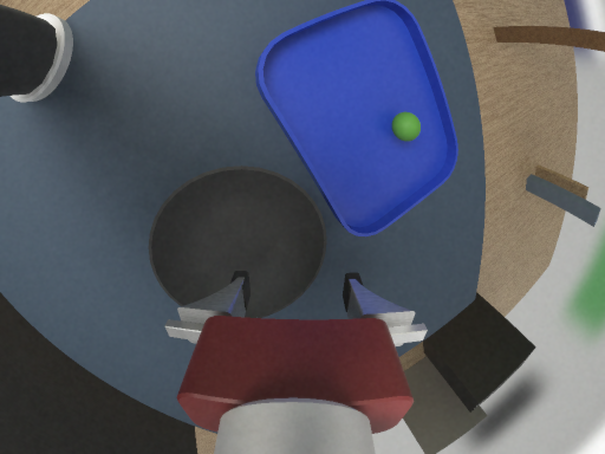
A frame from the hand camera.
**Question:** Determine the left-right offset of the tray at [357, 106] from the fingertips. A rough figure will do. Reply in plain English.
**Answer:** Measured left/right from the fingertips, the tray sits 6 cm to the right.

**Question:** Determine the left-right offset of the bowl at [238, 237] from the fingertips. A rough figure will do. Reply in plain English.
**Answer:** Measured left/right from the fingertips, the bowl sits 6 cm to the left.

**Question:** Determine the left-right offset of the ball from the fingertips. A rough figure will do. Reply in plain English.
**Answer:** Measured left/right from the fingertips, the ball sits 11 cm to the right.

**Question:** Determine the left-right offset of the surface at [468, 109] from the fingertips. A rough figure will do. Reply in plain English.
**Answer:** Measured left/right from the fingertips, the surface at [468, 109] sits 25 cm to the right.

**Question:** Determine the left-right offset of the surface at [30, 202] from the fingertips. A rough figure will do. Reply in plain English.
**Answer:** Measured left/right from the fingertips, the surface at [30, 202] sits 30 cm to the left.

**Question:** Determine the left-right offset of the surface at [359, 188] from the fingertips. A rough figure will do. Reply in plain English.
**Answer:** Measured left/right from the fingertips, the surface at [359, 188] sits 7 cm to the right.

